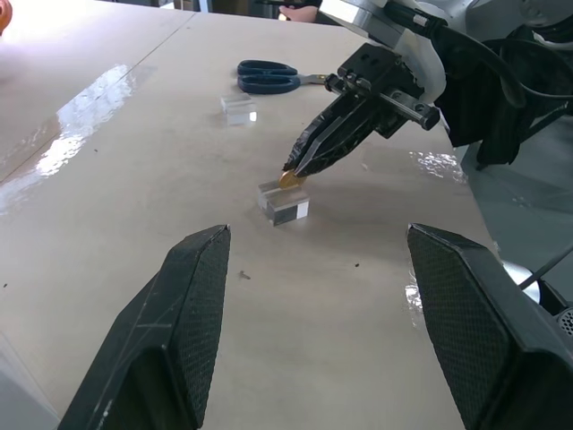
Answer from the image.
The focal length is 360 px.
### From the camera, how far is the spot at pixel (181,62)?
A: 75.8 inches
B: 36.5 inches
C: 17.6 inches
C

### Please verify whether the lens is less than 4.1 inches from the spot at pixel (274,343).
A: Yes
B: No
B

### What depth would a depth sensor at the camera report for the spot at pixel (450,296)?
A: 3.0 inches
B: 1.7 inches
A

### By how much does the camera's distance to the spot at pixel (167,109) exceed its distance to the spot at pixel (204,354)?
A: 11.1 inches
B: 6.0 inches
A

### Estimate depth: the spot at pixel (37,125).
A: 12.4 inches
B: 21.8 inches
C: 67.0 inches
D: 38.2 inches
A

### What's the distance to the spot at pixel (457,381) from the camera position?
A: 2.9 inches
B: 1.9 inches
A

